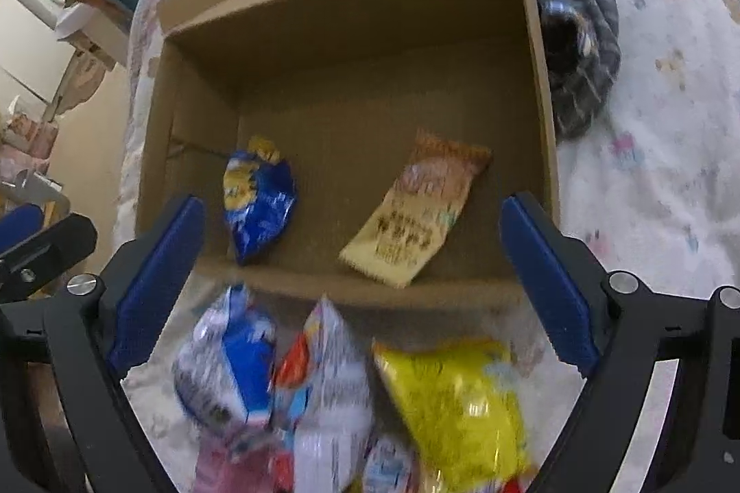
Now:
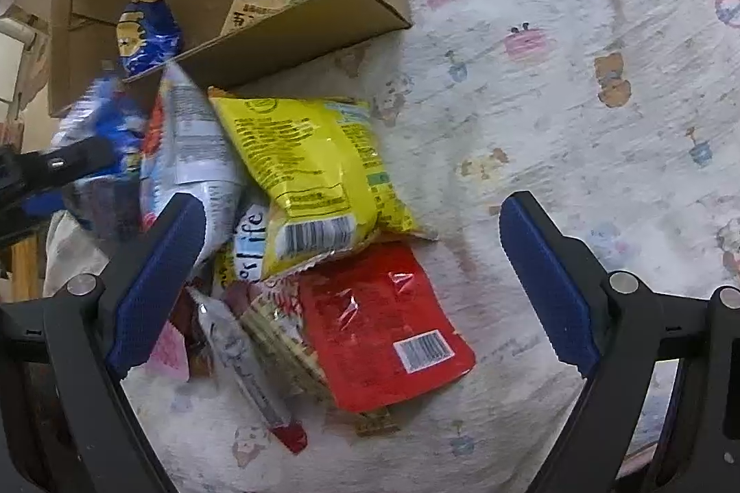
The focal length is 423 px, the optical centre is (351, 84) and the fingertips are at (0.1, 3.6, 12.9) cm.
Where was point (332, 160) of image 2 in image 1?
[490, 433]
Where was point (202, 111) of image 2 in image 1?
[349, 353]
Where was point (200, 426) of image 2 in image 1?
out of view
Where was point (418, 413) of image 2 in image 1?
out of view
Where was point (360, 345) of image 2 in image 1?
out of view
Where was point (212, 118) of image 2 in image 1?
[359, 360]
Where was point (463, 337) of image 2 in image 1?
out of view
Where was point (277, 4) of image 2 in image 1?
[429, 221]
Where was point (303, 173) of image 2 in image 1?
[467, 448]
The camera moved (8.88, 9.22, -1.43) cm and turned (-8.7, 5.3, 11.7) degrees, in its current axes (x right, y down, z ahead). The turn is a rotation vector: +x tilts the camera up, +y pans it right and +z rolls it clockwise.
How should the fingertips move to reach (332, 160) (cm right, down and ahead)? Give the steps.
In image 1: (490, 433)
Lens distortion: too large to triangulate
Depth by eye: about 18.0 cm
Right of the camera = (x - centre x) * depth / focal length = (332 - 351) * 18.0 / 423 = -0.8 cm
Down from the camera = (y - centre y) * depth / focal length = (160 - 84) * 18.0 / 423 = 3.2 cm
From the fingertips = (right, down, depth) - fingertips = (-0.8, 3.2, 18.0) - (0.1, 3.6, 12.9) = (-0.9, -0.4, 5.1) cm
Between the fingers? no
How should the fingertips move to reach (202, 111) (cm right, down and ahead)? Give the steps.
In image 1: (349, 353)
Lens distortion: too large to triangulate
Depth by eye: about 21.9 cm
Right of the camera: about -8.1 cm
Down from the camera: about 1.5 cm
From the fingertips = (right, down, depth) - fingertips = (-8.1, 1.5, 21.9) - (0.1, 3.6, 12.9) = (-8.2, -2.1, 9.0) cm
Between the fingers? no
